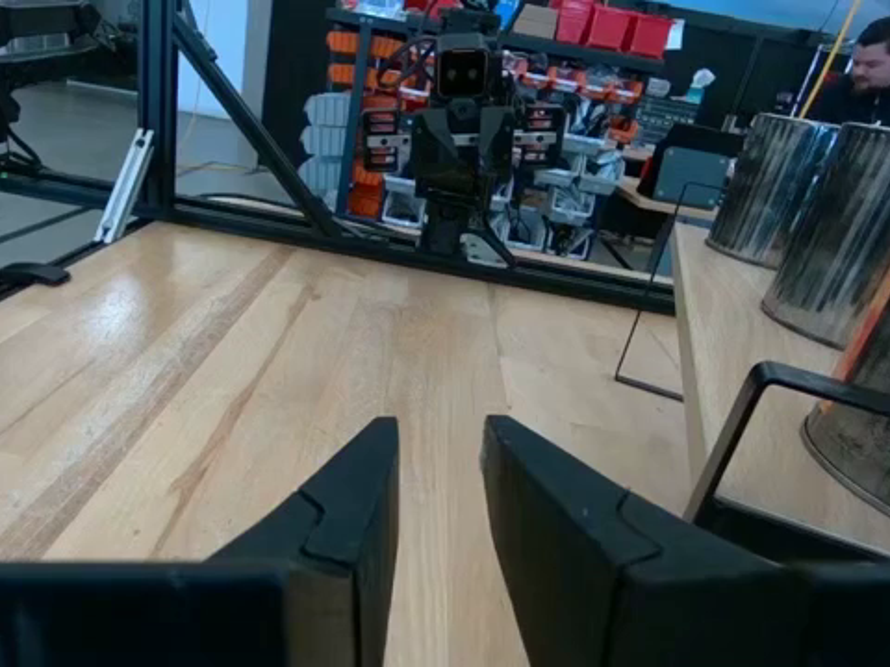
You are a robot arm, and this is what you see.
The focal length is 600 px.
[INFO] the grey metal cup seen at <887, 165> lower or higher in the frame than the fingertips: higher
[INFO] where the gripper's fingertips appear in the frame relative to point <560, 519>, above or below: above
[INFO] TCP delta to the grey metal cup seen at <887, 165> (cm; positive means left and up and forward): (-19.1, 3.6, 15.0)
